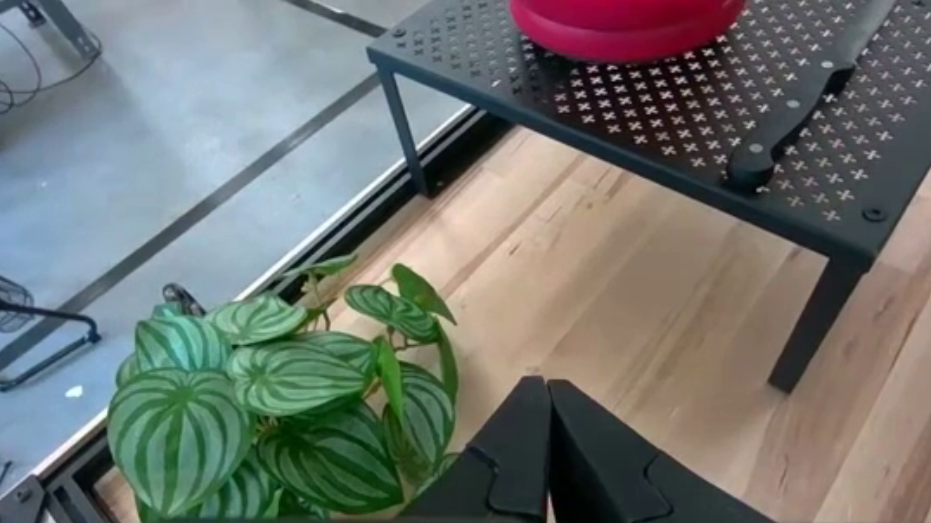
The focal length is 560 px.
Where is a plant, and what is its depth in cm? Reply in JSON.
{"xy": [315, 458], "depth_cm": 24.2}
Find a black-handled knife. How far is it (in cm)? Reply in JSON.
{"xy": [826, 75], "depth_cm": 28.1}
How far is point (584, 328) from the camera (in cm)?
38.7
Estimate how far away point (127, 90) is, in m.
2.30
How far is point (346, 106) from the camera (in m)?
2.05
